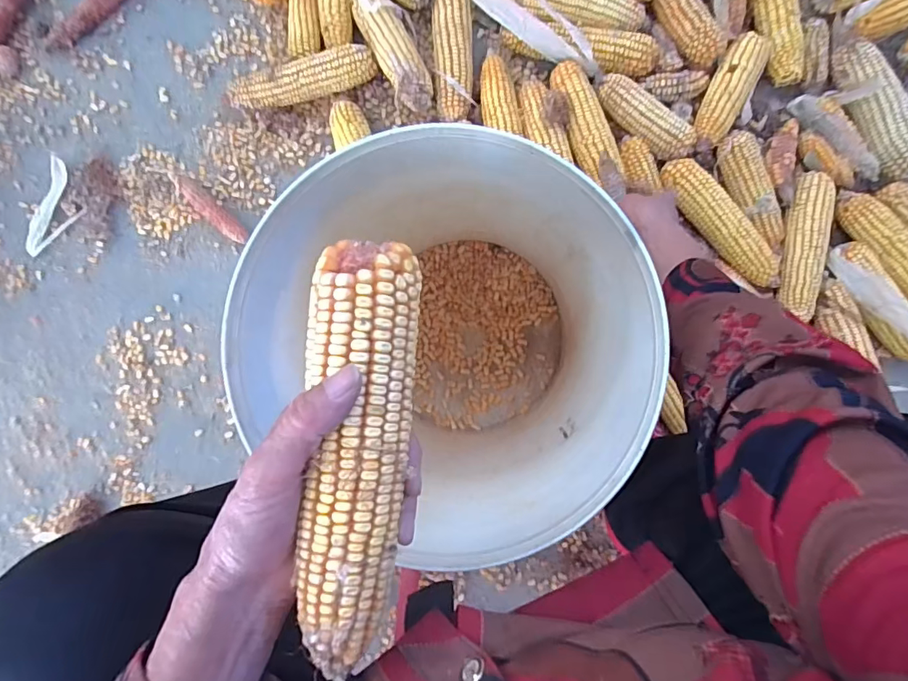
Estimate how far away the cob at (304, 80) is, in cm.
65.0
